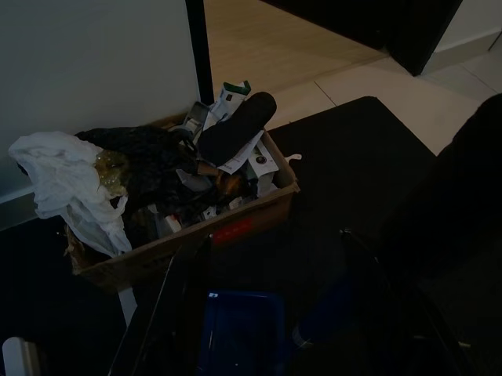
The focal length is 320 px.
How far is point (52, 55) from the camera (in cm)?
50.7
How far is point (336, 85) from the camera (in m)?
1.118
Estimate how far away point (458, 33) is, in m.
1.082
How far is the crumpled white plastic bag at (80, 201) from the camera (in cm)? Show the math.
Real size: about 23.9 cm
Edges: (48, 132), (105, 254)
Apparent size = sqrt((105 - 48)^2 + (254 - 132)^2) = 135 px
Depth = focal length * real size / apparent size = 320 * 23.9 / 135 = 56.7 cm
